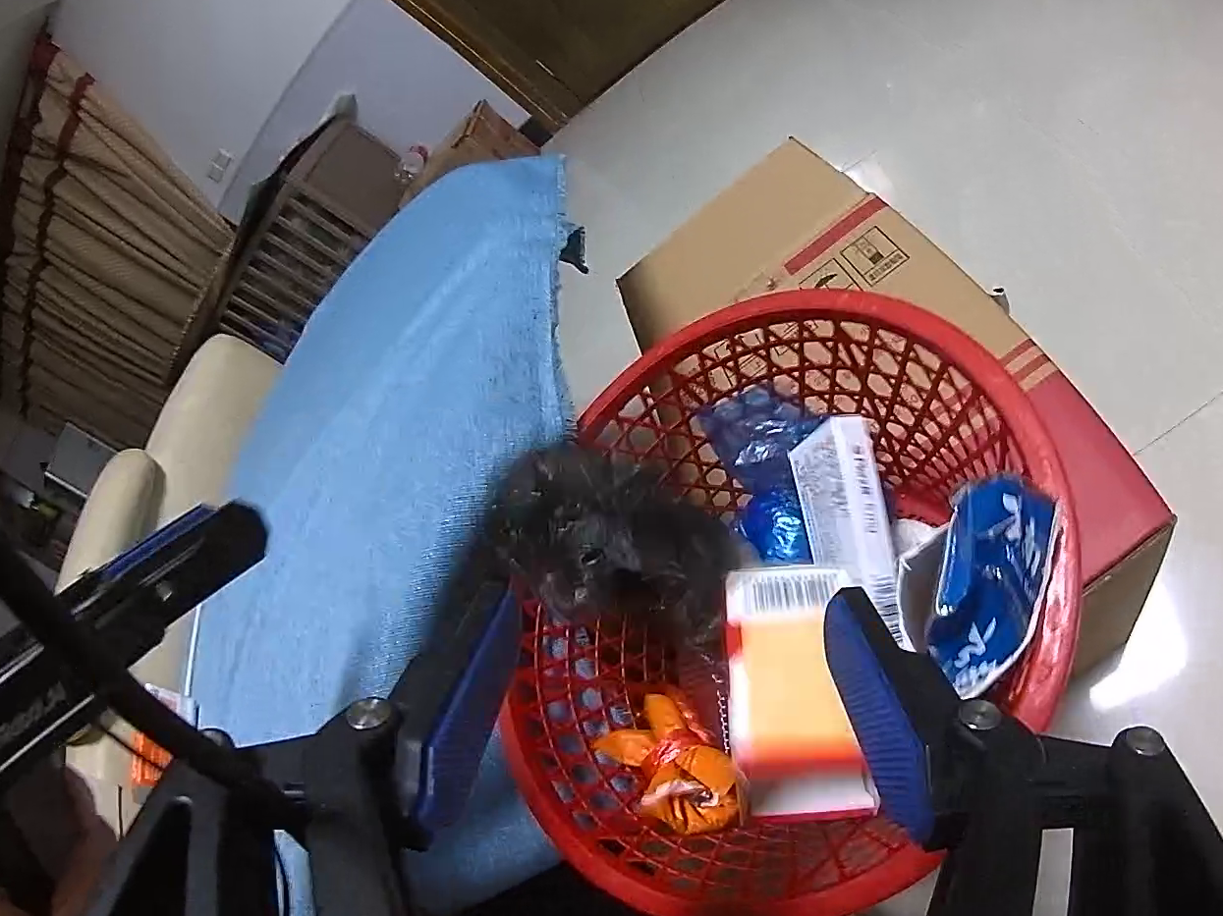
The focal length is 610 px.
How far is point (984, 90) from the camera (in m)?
0.97
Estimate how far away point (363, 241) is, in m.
2.02
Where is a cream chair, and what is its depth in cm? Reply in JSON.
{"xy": [196, 410], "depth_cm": 90.0}
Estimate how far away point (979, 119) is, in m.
0.95
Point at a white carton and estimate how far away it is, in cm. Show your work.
Location: (840, 504)
Edge pixels: (808, 539), (891, 520)
Apparent span = sqrt((891 - 808)^2 + (539 - 520)^2) = 85 px
Real span ≈ 3.6 cm
Depth = focal length * real span / apparent span = 610 * 3.6 / 85 = 25.8 cm
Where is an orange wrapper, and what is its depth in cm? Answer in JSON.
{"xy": [688, 764], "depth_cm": 22.4}
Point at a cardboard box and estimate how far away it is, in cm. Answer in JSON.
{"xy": [815, 234], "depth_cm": 44.7}
